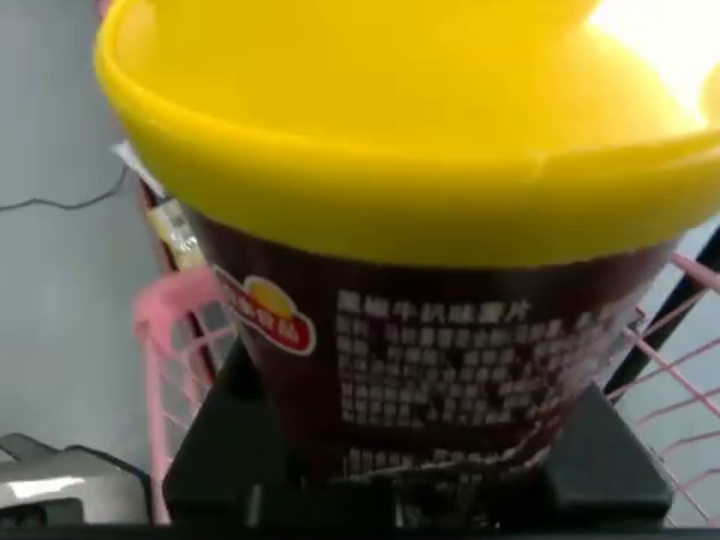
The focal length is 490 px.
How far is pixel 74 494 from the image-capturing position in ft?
2.122

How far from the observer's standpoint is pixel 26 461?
0.684m

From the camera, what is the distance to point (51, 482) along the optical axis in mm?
657

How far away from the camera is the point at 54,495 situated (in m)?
0.647
